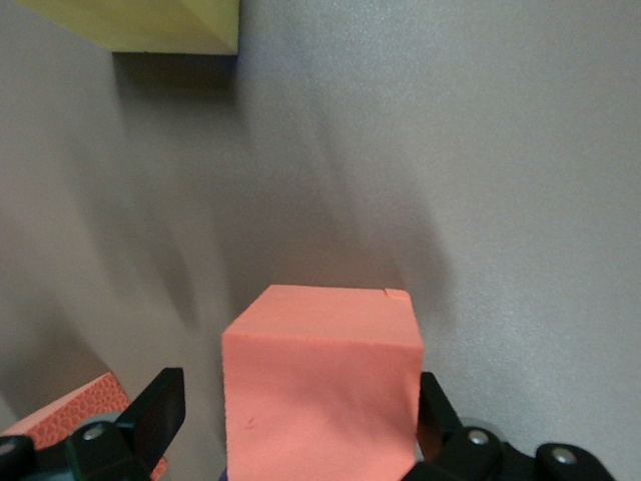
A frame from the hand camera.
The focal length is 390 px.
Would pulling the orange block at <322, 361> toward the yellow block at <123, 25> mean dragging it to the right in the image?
No.

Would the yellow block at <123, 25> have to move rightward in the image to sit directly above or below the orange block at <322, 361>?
Yes.

